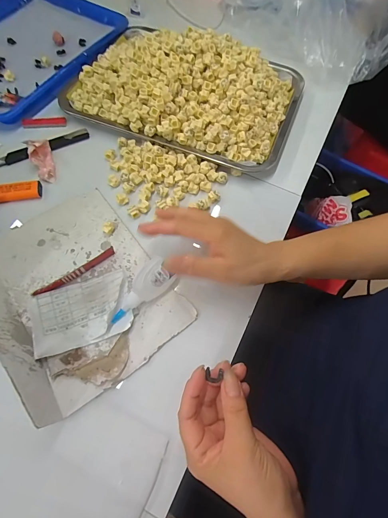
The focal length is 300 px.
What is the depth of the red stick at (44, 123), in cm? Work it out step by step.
Endpoints: (22, 123), (66, 121)
Physical size ≈ 7.0 cm
Size in the image = √((66 - 22)² + (123 - 121)²) = 44 px
Depth = focal length × physical size / size in the image = 300 × 7.0 / 44 = 47.7 cm
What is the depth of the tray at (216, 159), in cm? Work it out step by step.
Endpoints: (69, 83), (282, 153)
Physical size ≈ 35.4 cm
Size in the image = √((282 - 69)² + (153 - 83)²) = 224 px
Depth = focal length × physical size / size in the image = 300 × 35.4 / 224 = 47.4 cm
